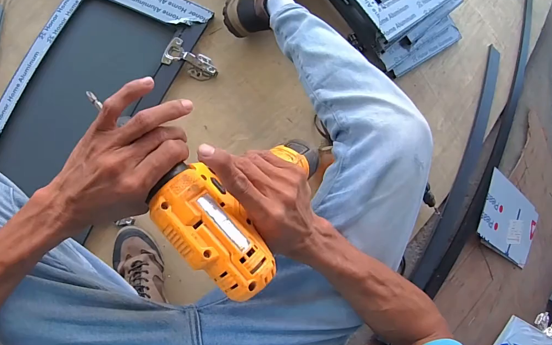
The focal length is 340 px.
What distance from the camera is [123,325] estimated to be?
0.29m

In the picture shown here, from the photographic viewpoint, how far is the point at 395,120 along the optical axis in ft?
1.27

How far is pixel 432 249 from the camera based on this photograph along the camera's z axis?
764 mm

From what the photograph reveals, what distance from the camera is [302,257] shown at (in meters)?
0.33

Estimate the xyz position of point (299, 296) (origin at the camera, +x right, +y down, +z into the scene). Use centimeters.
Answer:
(3.2, 14.1, 37.2)

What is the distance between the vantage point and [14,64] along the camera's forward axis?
1.821 ft

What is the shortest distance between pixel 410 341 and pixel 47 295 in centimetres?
39.7

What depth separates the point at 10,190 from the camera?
0.901 feet

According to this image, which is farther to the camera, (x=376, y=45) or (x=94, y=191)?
(x=376, y=45)

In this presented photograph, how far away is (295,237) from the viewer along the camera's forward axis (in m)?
0.31

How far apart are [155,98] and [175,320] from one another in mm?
447

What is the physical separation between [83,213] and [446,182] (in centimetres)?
80.4

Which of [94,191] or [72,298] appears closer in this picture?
[94,191]

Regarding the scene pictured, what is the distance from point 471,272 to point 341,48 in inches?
27.93

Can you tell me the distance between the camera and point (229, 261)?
251 mm

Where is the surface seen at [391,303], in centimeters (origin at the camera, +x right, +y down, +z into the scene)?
(13.5, 14.0, 33.9)

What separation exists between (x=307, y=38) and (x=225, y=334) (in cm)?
44.5

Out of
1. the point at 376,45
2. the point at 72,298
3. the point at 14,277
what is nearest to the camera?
the point at 14,277

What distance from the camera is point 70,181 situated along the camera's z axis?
238 millimetres

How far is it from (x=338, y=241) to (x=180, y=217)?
6.78 inches

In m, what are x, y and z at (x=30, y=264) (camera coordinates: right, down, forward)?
(-0.217, 0.085, 0.236)

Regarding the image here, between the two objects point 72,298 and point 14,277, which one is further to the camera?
point 72,298

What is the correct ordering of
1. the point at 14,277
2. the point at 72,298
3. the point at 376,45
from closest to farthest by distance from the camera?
the point at 14,277 < the point at 72,298 < the point at 376,45
